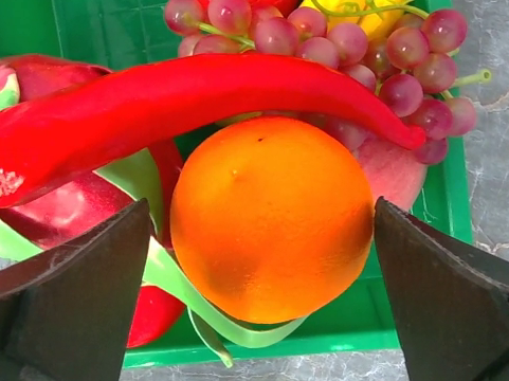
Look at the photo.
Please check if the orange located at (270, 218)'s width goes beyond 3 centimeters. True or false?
True
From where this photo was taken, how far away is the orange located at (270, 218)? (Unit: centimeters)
The orange located at (270, 218) sits 12.6 centimeters from the camera.
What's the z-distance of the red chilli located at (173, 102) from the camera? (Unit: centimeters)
Looking through the camera, the red chilli located at (173, 102) is about 13.1 centimeters away.
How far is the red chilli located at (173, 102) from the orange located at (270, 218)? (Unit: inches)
Measured in 3D, the distance from the red chilli located at (173, 102) to the orange located at (270, 218) is 1.9 inches.
